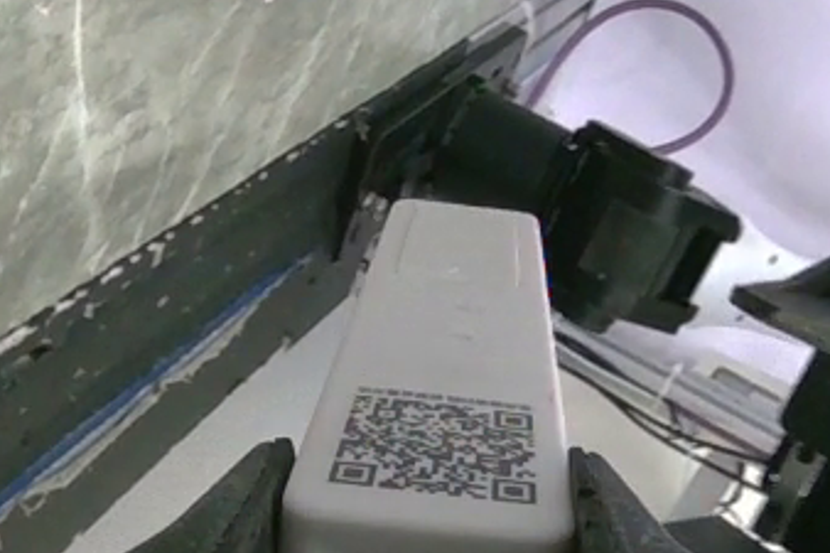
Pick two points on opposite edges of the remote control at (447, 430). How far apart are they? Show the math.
Actual span: about 3.3 cm
Endpoints: (313, 417), (565, 443)
Apparent span = sqrt((565 - 313)^2 + (443 - 417)^2) = 253 px
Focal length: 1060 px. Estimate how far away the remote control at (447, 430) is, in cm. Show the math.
Depth = focal length * actual span / apparent span = 1060 * 3.3 / 253 = 13.8 cm
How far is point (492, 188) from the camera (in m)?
0.513
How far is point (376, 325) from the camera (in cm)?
17.1
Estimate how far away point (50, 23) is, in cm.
22.9
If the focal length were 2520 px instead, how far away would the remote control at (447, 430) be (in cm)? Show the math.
Depth = focal length * actual span / apparent span = 2520 * 3.3 / 253 = 32.9 cm
